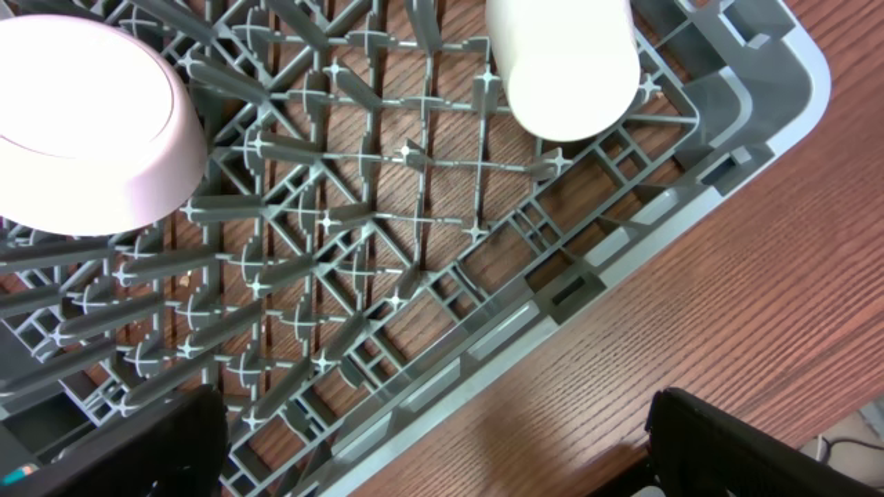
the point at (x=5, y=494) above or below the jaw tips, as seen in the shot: below
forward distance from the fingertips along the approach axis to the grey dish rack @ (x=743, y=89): 0.176 meters
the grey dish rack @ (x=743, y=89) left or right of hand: right
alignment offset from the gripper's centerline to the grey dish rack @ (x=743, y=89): 0.159 meters right, then 0.050 meters up
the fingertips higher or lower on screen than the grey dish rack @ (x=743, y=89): lower
